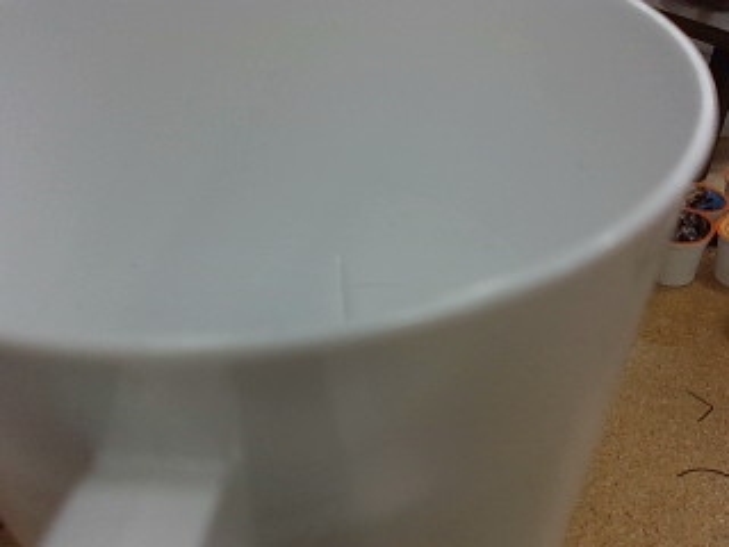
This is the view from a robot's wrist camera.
Q: So how far away from us is the surface at 650,418 in this picture in cm?
A: Looks like 42.3 centimetres.
Q: So how far away from us is the surface at 664,356 in this picture in cm?
A: Looks like 46.6 centimetres.
Q: So how far away from us is the surface at 689,222 in this picture in cm?
A: Looks like 52.4 centimetres.
Q: So how far away from us is the surface at 659,436 in this picture in cm?
A: Looks like 41.1 centimetres.
Q: So how far away from us is the surface at 680,450 in this picture in cm?
A: Looks like 40.2 centimetres.
Q: So how far away from us is the surface at 680,518 in this picture in cm?
A: Looks like 36.6 centimetres.
Q: Distance of the surface at 652,482 from the lens in cm?
A: Roughly 38.5 centimetres.
Q: distance from the surface at 650,418 to the surface at 689,222 in cm?
A: It's about 17.5 centimetres.
